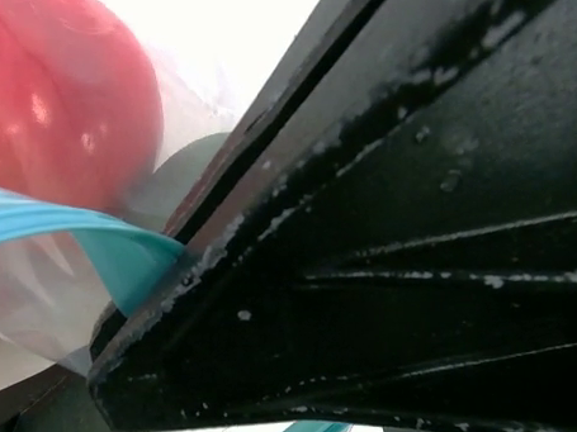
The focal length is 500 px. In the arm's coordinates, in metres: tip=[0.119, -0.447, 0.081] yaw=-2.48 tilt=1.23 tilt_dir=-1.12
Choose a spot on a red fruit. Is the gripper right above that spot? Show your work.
Red fruit: pixel (15, 85)
Spot straight below the gripper: (166, 370)
Error right in the picture ≈ -0.072 m
Error up in the picture ≈ 0.062 m
Picture right, in the arm's axes = (cos(yaw), sin(yaw)) = (cos(-2.48), sin(-2.48)) = (-0.789, -0.614)
Picture up, in the arm's axes = (-sin(yaw), cos(yaw)) = (0.614, -0.789)
Move = error right × picture right + error up × picture up = -0.072 × (-0.789, -0.614) + 0.062 × (0.614, -0.789) = (0.095, -0.005) m
Target = tip + move = (0.119, -0.447) + (0.095, -0.005) = (0.214, -0.452) m
Distance to move = √(0.095² + (-0.005)²) = 0.095 m
Lined up (within 0.02 m)? 0.095 ≥ 0.02, so no
